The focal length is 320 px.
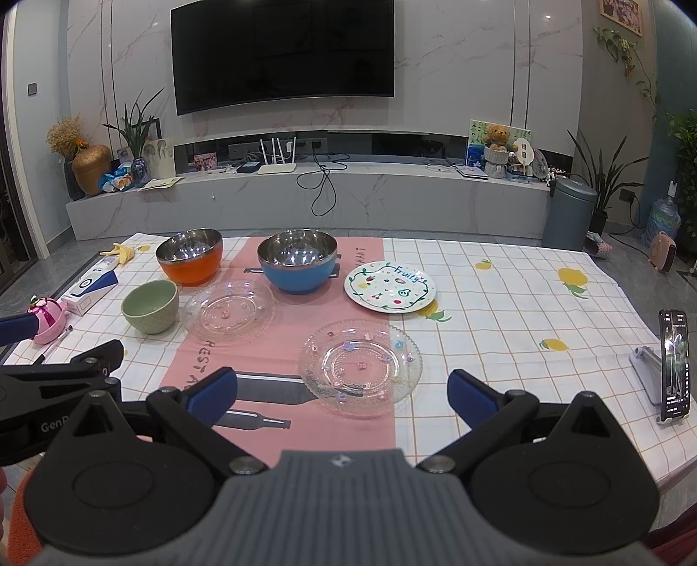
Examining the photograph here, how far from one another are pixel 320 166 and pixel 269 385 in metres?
1.384

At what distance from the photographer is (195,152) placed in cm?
168.1

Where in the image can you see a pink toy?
(46,317)

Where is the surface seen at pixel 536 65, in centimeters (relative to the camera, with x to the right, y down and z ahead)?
(105.0, -122.5, 119.9)

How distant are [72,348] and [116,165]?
6.217ft

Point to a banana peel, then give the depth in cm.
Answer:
(120, 251), 65.7 cm

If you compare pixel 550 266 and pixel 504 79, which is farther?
pixel 504 79

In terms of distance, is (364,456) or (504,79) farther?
(504,79)

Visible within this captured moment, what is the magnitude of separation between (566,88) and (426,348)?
6.107 ft

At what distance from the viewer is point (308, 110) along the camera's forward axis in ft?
5.003

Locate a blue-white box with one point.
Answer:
(89, 291)

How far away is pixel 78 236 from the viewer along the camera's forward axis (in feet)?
5.611

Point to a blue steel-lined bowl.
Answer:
(297, 259)

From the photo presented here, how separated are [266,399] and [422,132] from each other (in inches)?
63.54

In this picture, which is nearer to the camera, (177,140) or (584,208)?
(584,208)

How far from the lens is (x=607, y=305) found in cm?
51.7

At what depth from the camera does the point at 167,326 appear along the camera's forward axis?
18.50 inches

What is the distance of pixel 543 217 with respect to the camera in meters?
1.513

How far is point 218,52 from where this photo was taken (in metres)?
1.231

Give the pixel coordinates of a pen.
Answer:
(55, 346)

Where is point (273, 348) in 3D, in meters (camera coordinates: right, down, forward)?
(-0.104, 0.085, 0.460)

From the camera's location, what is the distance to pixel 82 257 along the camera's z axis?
1.550 meters

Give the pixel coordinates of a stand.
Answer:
(648,376)
